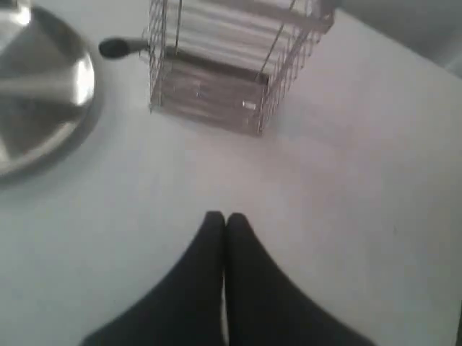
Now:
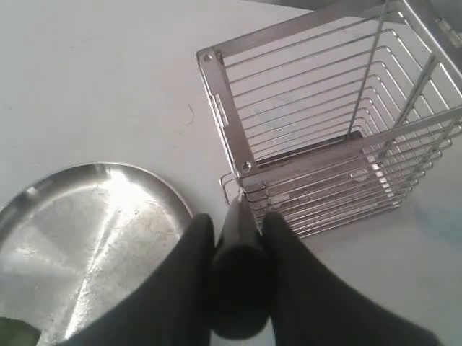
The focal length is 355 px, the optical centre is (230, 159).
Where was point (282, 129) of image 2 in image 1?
[204, 41]
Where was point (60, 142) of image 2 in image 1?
out of view
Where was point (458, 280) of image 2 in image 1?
[304, 167]
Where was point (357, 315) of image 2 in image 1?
on the gripper
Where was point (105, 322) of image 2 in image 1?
on the gripper
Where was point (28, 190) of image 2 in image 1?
out of view
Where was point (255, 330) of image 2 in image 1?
on the gripper
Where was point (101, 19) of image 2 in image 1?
out of view
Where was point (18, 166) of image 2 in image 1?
out of view
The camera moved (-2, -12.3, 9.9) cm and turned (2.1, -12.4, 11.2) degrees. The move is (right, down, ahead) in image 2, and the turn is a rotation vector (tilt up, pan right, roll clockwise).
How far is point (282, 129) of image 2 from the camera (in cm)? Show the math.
Same point in image 1: (204, 41)
Lens distortion: small
With the camera's turn undone = (204, 41) rotated by (-2.1, 12.4, -11.2) degrees = (260, 55)
Disparity in y = 55 - 129 = -74 px
Pixels from centre = 55 - 159 = -104 px
Depth = (focal length * move down - pixels from centre * move ahead) / disparity = (355 * (-12.3) - (-104) * 9.9) / (-74) = (-4366.5 - (-1029.6)) / (-74) = -3336.9 / (-74) = 45.1 cm
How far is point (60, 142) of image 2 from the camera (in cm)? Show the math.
Same point in image 1: out of view, so can't triangulate
Depth ≈ 45.7 cm
